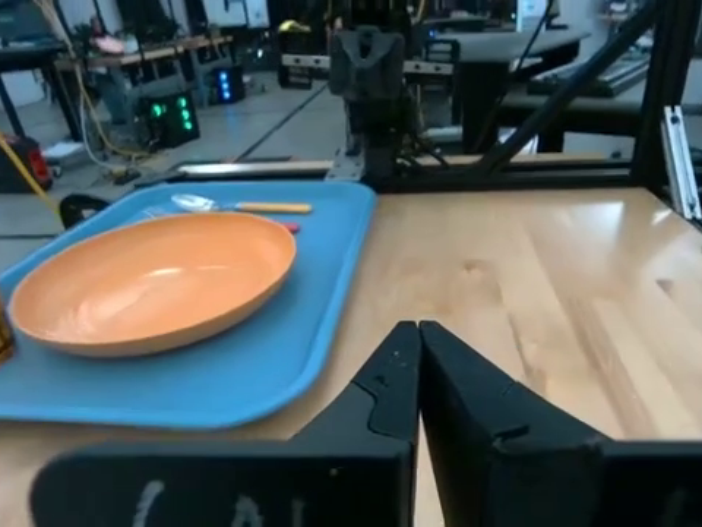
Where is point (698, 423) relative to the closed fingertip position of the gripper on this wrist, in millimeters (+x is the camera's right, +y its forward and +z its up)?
(197, 167, -78)

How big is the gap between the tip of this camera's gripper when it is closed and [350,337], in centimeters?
28.2

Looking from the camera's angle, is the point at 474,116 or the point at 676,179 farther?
the point at 474,116

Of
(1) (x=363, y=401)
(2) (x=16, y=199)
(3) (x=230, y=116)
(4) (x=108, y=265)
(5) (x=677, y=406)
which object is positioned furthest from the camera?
(3) (x=230, y=116)

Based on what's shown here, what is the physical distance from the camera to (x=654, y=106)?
571mm

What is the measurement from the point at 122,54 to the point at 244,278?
4.966 m

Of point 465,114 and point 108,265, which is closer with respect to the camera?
point 108,265

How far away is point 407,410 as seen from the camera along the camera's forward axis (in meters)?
0.065

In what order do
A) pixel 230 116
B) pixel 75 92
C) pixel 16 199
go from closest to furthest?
1. pixel 16 199
2. pixel 75 92
3. pixel 230 116

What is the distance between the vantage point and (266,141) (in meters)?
4.244

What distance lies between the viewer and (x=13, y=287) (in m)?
0.468

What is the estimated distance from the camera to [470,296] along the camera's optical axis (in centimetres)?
42.4

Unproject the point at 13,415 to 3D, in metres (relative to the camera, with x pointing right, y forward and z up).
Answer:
(-0.216, 0.311, -0.097)

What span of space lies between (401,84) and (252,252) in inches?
9.10

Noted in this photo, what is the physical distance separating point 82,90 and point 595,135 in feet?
15.467

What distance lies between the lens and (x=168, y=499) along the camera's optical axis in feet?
0.120

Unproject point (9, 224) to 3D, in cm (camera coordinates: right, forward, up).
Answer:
(-225.8, 322.4, 25.6)

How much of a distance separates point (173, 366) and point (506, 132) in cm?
77.5

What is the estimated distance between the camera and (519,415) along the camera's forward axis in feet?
0.206

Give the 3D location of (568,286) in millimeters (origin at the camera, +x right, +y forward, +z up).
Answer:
(199, 423, -21)

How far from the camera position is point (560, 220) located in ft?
1.802

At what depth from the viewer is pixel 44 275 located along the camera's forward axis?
0.460 m

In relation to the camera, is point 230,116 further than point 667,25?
Yes

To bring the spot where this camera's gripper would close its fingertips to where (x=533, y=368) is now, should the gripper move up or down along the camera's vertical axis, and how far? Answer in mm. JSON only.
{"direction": "down", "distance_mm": 55}

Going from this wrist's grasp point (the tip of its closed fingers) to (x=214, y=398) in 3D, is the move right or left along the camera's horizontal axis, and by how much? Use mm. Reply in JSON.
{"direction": "left", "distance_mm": 111}

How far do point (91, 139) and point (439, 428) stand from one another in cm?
538.0

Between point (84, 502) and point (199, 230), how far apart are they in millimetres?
534
